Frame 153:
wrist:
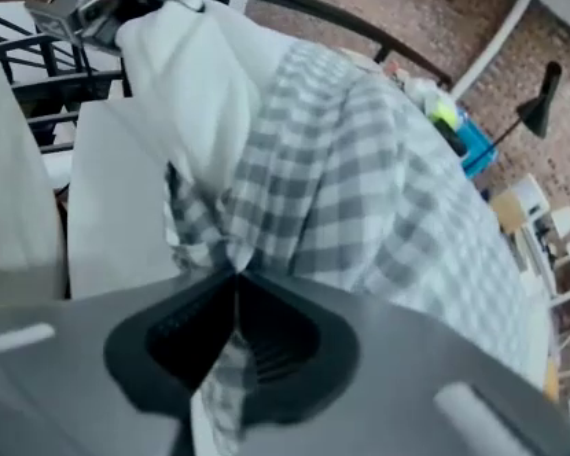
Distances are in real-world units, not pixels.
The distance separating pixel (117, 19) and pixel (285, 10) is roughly 5.2 metres.
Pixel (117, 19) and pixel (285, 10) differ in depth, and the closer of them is pixel (117, 19).
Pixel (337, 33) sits 2.5 metres from the camera.
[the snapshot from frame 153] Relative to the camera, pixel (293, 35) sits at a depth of 3.1 metres.
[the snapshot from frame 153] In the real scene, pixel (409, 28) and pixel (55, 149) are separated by 3.7 metres, point to point.
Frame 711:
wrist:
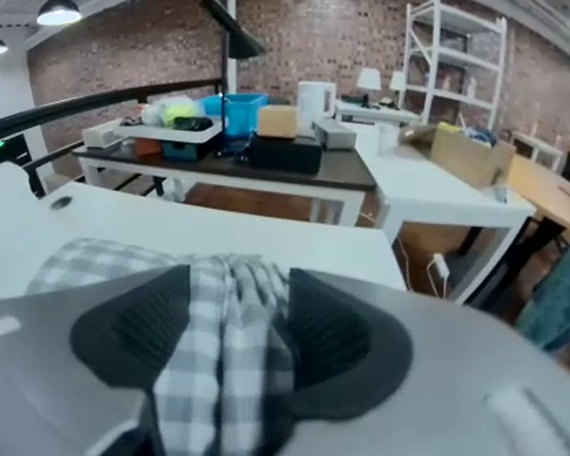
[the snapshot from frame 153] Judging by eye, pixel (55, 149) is 0.5 metres from the camera.
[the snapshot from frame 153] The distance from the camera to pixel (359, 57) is 0.7 metres.
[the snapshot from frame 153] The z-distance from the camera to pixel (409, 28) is 1.8 metres.
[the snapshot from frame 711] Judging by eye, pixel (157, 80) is 2.1 metres from the camera.
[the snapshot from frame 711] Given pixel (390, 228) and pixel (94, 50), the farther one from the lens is pixel (94, 50).
